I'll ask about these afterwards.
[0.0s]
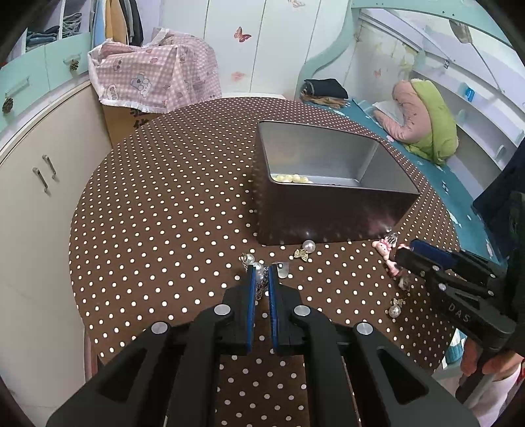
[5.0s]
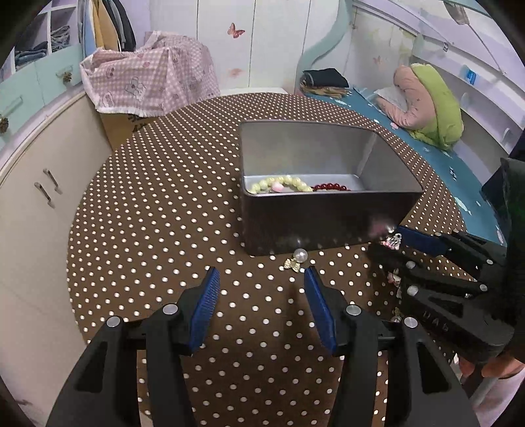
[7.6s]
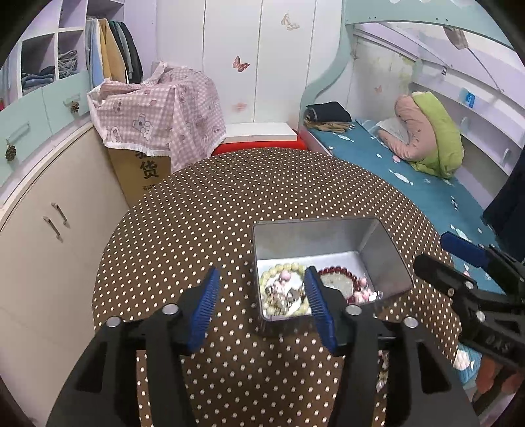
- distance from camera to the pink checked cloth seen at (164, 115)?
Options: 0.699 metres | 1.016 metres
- 0.699 metres
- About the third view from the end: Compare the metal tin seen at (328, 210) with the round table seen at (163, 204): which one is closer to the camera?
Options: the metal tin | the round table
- the metal tin
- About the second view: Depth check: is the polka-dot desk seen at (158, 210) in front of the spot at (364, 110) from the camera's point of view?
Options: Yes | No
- Yes
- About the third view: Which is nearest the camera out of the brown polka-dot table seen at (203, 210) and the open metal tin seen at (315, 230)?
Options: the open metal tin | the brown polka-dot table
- the open metal tin
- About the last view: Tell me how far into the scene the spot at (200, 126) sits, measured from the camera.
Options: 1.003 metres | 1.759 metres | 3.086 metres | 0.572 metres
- 1.003 metres
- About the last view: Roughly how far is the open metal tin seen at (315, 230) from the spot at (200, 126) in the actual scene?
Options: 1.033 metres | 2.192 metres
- 1.033 metres
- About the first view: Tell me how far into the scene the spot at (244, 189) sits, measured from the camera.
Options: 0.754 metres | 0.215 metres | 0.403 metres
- 0.215 metres
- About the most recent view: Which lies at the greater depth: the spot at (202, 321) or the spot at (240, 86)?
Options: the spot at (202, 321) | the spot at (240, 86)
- the spot at (240, 86)
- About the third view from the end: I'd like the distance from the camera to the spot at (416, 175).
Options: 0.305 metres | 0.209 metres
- 0.305 metres
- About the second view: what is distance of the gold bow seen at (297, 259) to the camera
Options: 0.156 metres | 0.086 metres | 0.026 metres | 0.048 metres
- 0.156 metres
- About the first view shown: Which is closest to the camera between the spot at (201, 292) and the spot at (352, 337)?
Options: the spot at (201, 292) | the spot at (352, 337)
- the spot at (352, 337)
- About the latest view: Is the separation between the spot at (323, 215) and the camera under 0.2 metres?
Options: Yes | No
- No
